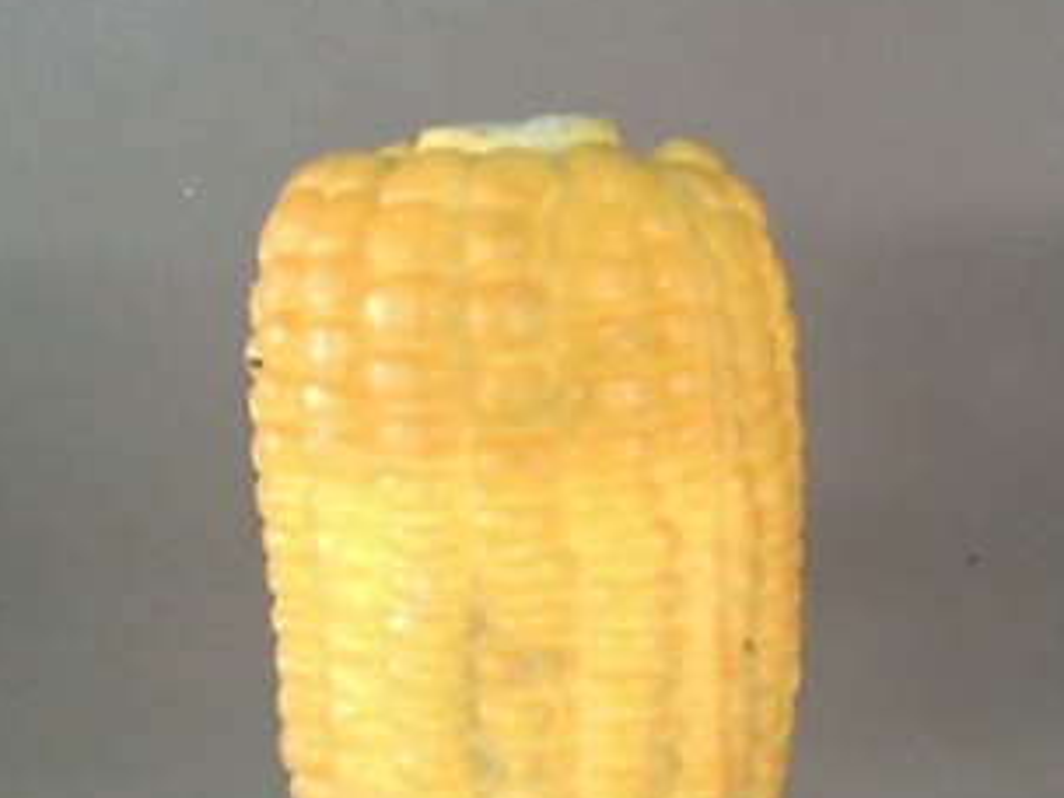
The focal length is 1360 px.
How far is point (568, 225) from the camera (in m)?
0.111
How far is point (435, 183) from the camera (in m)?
0.113
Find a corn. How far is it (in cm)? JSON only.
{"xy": [526, 414], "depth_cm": 10.7}
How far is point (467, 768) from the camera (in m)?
0.114
